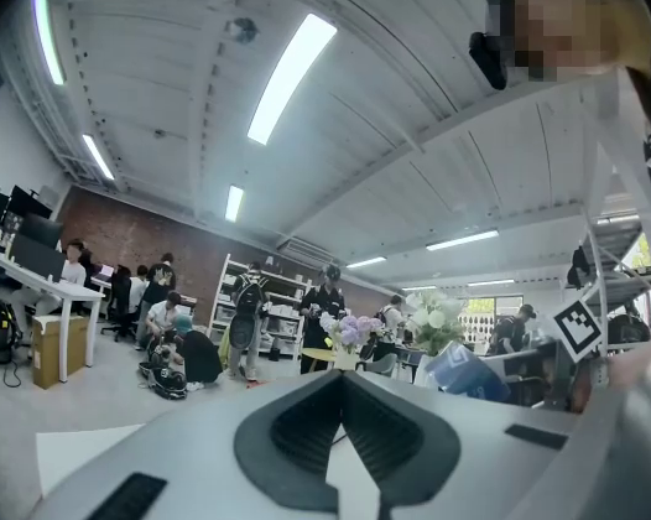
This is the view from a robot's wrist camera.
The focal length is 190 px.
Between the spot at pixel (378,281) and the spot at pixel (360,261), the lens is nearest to the spot at pixel (360,261).
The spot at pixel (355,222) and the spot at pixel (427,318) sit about three hundred nineteen centimetres from each other.
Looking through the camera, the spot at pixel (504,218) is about two hundred twenty-one centimetres away.
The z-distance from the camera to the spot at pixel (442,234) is three hundred fifteen centimetres.
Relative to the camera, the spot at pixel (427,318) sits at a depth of thirty-nine centimetres.
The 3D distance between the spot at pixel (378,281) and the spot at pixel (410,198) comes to three hundred twenty-seven centimetres.
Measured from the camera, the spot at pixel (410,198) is two hundred fifty-three centimetres away.
